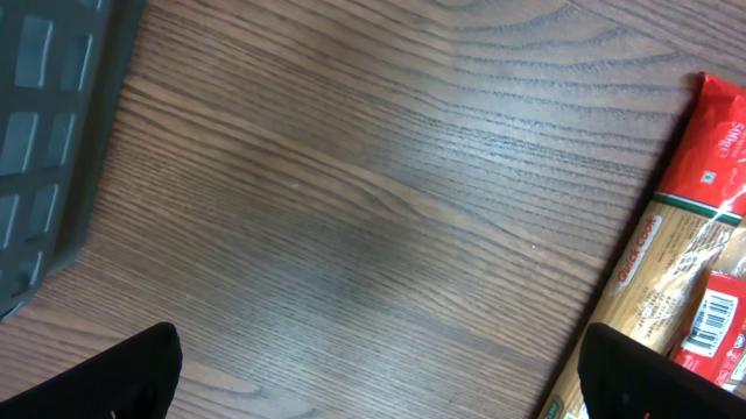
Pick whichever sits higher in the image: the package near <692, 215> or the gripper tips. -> The package near <692, 215>
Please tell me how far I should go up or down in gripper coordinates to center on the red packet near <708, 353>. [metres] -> Down by 0.075 metres
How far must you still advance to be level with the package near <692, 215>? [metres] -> 0.105 metres
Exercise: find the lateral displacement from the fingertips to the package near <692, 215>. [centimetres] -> Right by 16.7 centimetres
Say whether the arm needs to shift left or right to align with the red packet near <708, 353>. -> Right
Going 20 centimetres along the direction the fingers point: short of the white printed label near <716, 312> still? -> No
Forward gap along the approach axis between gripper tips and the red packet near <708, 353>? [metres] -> 0.067 metres
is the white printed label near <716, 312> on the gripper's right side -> Yes
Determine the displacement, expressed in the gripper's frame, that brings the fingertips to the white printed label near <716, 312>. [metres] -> Right by 0.170 metres, then down by 0.055 metres, then forward by 0.074 metres
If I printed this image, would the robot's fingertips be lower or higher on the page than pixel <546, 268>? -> Lower
